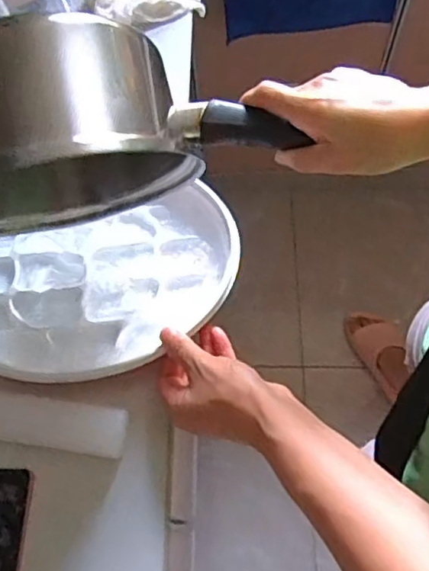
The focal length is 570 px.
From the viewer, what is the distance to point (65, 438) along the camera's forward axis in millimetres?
465

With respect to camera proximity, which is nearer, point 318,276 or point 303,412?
point 303,412

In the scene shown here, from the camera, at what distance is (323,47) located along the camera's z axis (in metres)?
0.90

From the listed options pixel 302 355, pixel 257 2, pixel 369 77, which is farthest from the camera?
pixel 302 355

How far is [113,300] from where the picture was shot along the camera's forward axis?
52.0 centimetres

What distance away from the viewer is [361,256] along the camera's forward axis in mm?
1355

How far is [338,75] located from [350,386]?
97.9cm

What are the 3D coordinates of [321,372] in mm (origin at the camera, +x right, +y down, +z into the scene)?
(234, 184, 1290)

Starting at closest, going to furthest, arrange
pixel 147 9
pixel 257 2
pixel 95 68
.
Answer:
pixel 95 68 → pixel 147 9 → pixel 257 2

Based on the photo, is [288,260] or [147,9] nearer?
[147,9]

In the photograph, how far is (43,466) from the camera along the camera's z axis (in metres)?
0.46

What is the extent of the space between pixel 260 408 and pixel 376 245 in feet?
3.40

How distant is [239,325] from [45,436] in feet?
2.84

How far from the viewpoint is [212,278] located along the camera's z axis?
52.0 cm

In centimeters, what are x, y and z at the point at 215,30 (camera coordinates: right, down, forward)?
(0.2, -40.7, 85.6)

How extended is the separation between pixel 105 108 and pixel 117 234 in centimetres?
22.5

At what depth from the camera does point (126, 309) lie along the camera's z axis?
51.7cm

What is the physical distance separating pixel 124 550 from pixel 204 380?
0.466 ft

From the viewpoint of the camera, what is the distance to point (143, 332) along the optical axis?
0.51m

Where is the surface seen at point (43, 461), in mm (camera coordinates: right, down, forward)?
(-134, 135, 463)

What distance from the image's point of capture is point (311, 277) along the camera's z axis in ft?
4.43

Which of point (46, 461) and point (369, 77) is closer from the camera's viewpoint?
point (369, 77)

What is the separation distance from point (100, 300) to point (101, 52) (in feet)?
0.81
